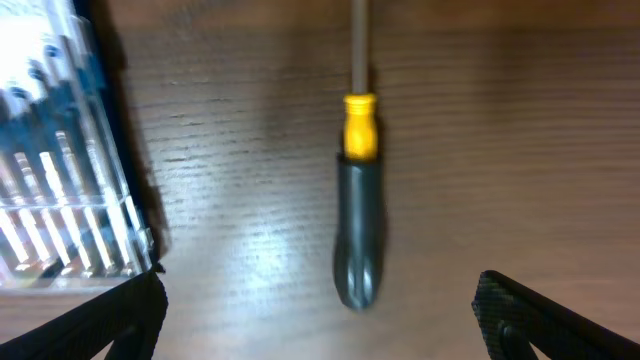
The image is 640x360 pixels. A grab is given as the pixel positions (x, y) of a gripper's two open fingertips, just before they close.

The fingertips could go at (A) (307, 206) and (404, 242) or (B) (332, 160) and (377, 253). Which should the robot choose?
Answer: A

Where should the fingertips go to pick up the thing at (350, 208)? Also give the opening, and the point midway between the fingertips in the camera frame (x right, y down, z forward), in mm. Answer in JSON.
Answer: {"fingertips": [[310, 207], [404, 203]], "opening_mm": 41, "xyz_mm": [18, 12, 143]}

